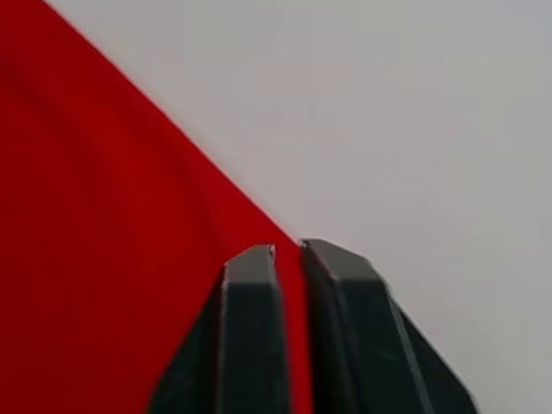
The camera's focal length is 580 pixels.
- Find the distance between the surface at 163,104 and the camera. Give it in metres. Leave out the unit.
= 0.19
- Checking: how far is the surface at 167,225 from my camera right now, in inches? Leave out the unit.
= 6
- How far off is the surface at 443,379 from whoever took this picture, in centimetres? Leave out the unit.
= 7
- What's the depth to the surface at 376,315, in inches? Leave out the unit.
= 3
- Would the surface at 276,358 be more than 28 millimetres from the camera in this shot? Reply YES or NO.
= YES.
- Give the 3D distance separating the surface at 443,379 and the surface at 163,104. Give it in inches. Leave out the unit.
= 6
